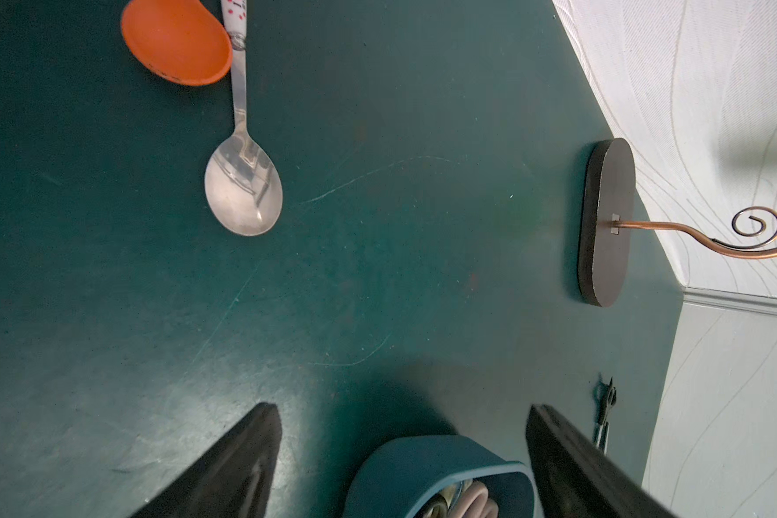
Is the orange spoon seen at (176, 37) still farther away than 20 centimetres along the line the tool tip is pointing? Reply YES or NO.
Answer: NO
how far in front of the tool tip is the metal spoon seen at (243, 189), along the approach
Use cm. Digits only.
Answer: 8.3
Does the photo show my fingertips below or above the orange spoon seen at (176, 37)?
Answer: below
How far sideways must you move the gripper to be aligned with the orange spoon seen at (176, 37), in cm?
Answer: left 10.5
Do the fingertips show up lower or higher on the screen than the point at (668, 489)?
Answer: higher
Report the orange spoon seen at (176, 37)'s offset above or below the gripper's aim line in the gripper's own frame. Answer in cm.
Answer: up 11.1
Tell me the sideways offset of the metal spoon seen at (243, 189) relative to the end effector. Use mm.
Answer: left 81
